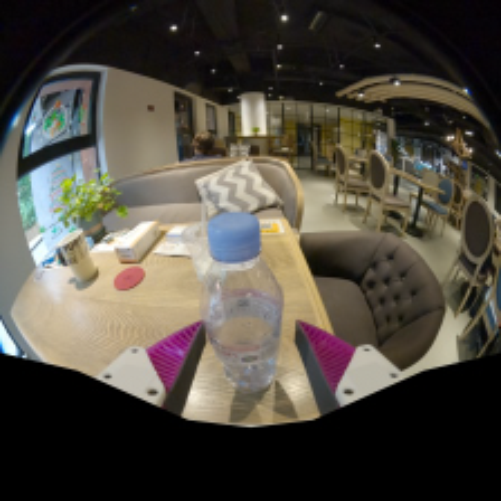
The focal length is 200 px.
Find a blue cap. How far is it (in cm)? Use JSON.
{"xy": [235, 235], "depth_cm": 10.0}
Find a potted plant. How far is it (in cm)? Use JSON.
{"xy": [90, 206], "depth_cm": 54.7}
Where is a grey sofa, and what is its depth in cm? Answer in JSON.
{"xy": [191, 188], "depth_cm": 149.6}
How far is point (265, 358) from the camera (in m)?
0.15
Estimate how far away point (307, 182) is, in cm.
429.7
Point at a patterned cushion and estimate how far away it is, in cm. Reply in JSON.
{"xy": [242, 186], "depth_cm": 123.7}
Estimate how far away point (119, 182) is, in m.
1.49
